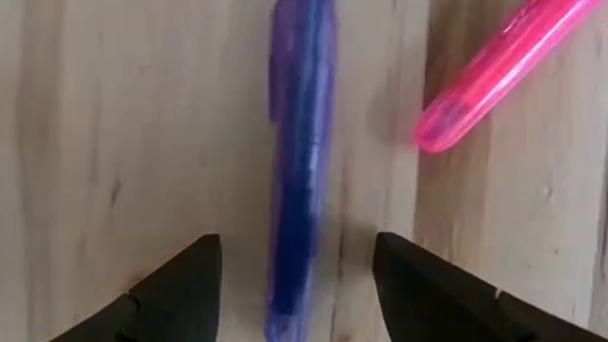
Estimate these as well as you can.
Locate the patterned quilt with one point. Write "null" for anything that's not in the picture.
null
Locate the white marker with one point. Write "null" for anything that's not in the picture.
null
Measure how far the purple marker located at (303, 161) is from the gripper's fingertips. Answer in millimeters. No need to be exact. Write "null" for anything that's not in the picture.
about 22 millimeters
